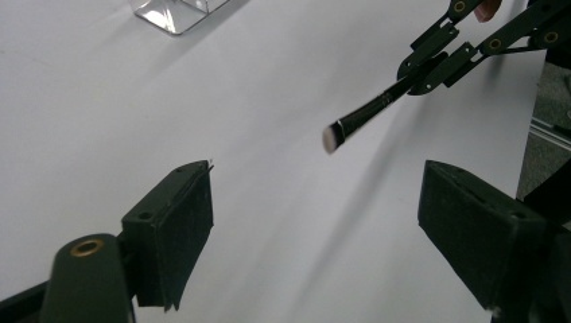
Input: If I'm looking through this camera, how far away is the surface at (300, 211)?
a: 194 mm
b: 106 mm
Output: a: 194 mm
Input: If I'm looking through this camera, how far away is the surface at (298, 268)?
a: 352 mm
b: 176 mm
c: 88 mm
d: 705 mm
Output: b: 176 mm
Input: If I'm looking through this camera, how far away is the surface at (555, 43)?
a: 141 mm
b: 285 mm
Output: a: 141 mm
